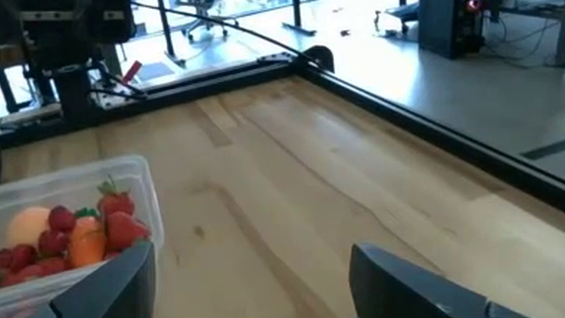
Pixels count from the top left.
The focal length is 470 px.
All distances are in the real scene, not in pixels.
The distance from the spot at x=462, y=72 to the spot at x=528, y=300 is 3.253 metres.
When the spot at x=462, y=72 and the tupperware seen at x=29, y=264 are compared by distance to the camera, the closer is the tupperware seen at x=29, y=264.
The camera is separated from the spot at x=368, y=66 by 3.692 metres.
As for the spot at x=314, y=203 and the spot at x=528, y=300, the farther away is the spot at x=314, y=203.
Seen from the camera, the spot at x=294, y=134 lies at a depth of 0.604 metres.
